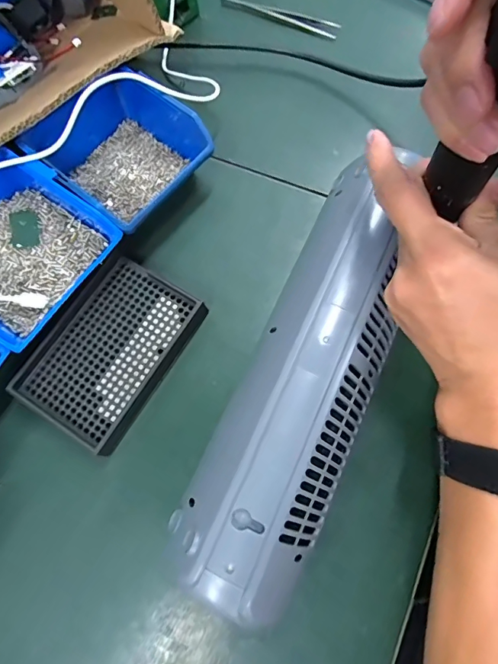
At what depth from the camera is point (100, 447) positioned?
31.5 centimetres

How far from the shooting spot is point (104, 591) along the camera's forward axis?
0.312 metres

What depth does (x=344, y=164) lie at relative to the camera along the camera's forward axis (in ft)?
1.250

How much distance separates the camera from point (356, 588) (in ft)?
0.987

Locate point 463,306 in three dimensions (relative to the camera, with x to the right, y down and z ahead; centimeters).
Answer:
(10.8, -1.3, 21.5)

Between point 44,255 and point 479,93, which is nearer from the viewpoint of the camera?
point 479,93

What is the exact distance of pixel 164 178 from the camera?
38.0cm

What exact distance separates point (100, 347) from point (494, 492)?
0.910 ft

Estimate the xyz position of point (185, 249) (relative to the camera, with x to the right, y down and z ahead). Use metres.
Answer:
(-0.056, -0.073, 0.374)

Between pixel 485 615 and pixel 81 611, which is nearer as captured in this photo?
pixel 485 615

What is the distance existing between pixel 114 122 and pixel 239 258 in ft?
0.588

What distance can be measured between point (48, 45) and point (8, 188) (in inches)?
6.37

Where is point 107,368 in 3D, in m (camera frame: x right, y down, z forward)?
(-0.109, 0.028, 0.336)

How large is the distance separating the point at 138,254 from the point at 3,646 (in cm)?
29.5

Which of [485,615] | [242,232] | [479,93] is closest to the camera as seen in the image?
[479,93]

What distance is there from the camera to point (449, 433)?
243 mm

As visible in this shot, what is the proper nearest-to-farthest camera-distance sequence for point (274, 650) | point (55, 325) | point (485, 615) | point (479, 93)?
point (479, 93), point (485, 615), point (274, 650), point (55, 325)

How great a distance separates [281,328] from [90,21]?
1.237ft

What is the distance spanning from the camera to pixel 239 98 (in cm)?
41.1

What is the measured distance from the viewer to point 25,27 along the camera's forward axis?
1.345ft

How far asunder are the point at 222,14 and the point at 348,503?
0.500 metres

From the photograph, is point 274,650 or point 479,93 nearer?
point 479,93

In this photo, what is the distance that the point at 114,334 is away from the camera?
0.341 meters
